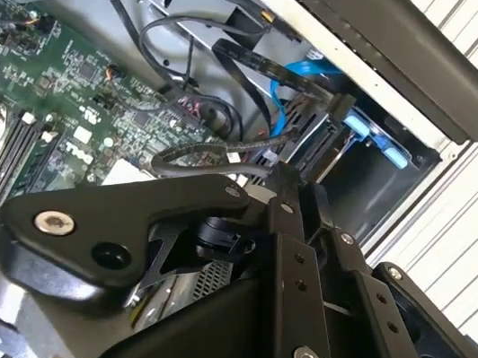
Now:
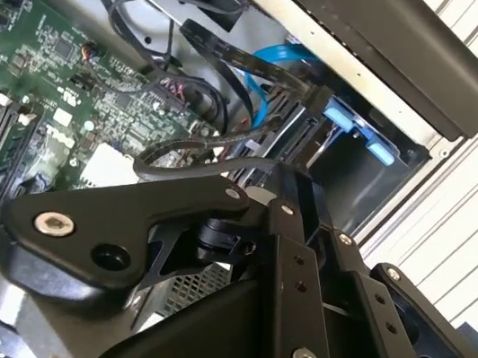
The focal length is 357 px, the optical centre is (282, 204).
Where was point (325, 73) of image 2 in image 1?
[344, 85]
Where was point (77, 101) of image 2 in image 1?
[97, 119]
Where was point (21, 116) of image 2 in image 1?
[44, 133]
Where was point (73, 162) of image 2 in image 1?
[90, 178]
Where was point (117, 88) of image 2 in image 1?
[136, 107]
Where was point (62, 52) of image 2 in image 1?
[86, 74]
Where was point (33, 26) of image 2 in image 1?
[60, 50]
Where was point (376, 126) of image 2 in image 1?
[391, 132]
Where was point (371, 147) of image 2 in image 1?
[386, 152]
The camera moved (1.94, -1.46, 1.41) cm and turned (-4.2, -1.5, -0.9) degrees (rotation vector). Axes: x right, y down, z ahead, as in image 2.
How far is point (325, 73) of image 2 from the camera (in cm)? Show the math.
Match in image 1: (344, 85)
Lens distortion: small
Corrected for the turn = (344, 85) rotated by (4.2, 1.5, 0.9) degrees = (358, 56)
Parallax in x = 358 − 325 = 33 px
Pixels from centre = 358 − 282 = 76 px
Depth = (focal length × move right − pixels from centre × move ahead) / parallax = (357 × 1.94 − 76 × 1.41) / 33 = (692.58 − 107.16) / 33 = 585.42 / 33 = 17.7 cm
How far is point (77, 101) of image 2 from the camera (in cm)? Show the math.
Match in image 1: (97, 119)
Lens distortion: small
Corrected for the turn = (97, 119) rotated by (4.2, 1.5, 0.9) degrees = (107, 89)
Parallax in x = 107 − 77 = 30 px
Pixels from centre = 107 − 282 = -175 px
Depth = (focal length × move right − pixels from centre × move ahead) / parallax = (357 × 1.94 − (-175) × 1.41) / 30 = (692.58 − (-246.75)) / 30 = 939.33 / 30 = 31.3 cm
